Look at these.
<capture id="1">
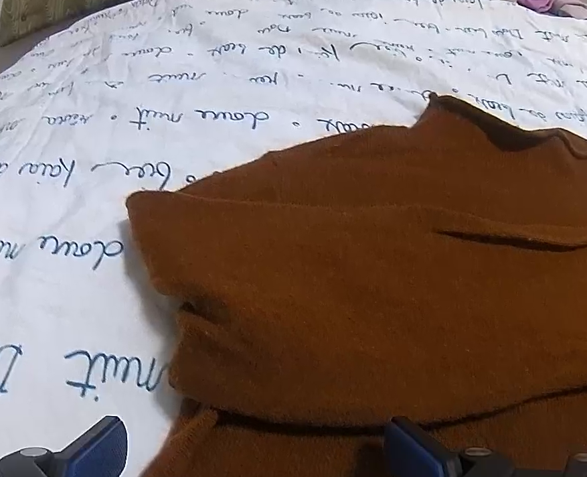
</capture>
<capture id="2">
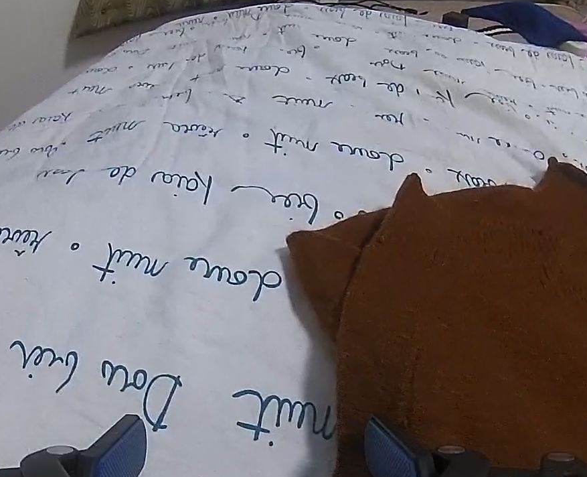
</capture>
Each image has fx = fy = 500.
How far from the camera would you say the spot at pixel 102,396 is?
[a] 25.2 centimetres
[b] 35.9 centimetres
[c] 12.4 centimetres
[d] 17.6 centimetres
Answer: d
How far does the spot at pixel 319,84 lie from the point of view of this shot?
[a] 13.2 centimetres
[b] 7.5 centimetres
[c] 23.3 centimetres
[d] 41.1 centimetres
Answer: d
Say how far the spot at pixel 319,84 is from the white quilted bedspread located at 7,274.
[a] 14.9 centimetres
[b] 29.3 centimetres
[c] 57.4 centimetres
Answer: b
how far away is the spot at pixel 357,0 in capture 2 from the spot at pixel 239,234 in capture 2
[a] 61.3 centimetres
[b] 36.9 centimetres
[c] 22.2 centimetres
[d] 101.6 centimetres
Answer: d
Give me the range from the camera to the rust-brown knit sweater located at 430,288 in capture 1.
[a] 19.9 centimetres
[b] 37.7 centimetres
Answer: a
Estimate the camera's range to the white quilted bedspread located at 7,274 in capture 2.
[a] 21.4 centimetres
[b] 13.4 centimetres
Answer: a
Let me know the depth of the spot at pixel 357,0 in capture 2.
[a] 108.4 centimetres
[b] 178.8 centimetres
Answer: a
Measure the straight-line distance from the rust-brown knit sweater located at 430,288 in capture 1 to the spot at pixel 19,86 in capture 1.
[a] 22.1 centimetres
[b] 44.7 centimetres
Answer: b
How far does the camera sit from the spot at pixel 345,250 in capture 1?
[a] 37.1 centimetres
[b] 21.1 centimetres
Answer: b
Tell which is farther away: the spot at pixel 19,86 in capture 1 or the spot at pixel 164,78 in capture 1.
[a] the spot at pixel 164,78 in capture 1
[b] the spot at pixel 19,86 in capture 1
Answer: b
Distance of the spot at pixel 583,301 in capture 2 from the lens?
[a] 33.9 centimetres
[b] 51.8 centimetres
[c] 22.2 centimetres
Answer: c
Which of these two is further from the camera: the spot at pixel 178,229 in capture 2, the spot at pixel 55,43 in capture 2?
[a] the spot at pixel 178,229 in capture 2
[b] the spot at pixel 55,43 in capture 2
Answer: b
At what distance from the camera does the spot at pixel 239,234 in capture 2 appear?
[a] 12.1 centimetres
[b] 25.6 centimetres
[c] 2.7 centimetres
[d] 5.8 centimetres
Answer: b
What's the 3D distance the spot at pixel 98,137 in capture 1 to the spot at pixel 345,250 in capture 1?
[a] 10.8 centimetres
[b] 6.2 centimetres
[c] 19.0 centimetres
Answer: c
